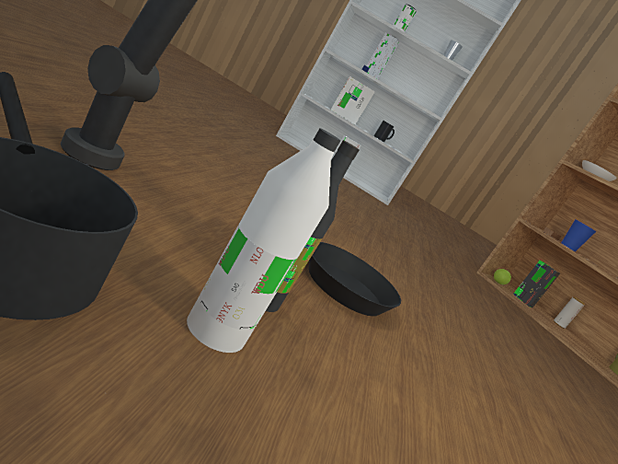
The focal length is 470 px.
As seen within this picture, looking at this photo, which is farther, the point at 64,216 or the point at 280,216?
the point at 64,216

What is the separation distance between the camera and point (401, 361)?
88.3 centimetres

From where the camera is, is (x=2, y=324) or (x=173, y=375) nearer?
(x=2, y=324)

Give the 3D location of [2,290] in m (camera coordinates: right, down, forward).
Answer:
(-0.302, 0.058, 0.462)

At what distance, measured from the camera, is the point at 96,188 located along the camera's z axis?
0.62 metres

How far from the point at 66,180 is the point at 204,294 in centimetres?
23.5

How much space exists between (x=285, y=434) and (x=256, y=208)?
0.27 meters

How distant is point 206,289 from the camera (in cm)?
61.4

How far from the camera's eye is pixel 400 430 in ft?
2.23

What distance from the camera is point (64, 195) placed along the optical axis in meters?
0.62

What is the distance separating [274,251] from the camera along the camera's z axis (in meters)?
0.57

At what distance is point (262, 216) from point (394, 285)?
2.599 feet

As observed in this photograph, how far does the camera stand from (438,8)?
93.71 inches

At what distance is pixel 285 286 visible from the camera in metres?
0.77

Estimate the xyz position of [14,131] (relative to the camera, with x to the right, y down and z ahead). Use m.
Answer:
(-0.370, -0.126, 0.589)

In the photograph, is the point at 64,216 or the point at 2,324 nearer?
the point at 2,324

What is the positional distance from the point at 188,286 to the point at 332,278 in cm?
32.7
